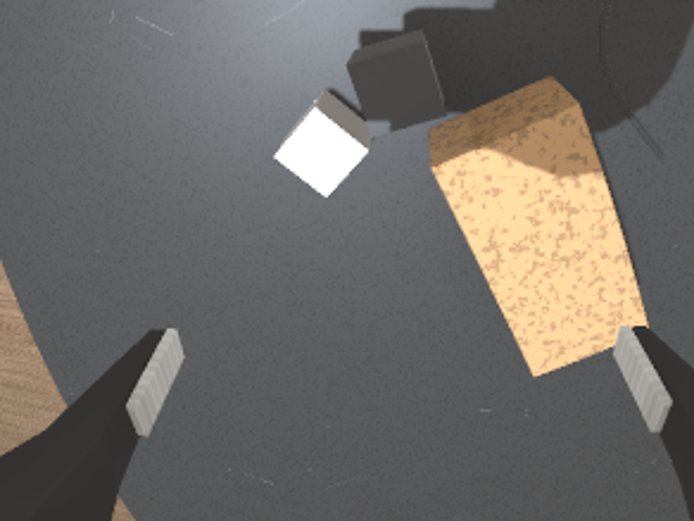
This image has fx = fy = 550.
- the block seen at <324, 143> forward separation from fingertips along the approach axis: 173 mm
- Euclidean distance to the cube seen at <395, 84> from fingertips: 168 mm
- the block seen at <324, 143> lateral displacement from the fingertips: 35 mm to the left
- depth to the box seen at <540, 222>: 260 mm
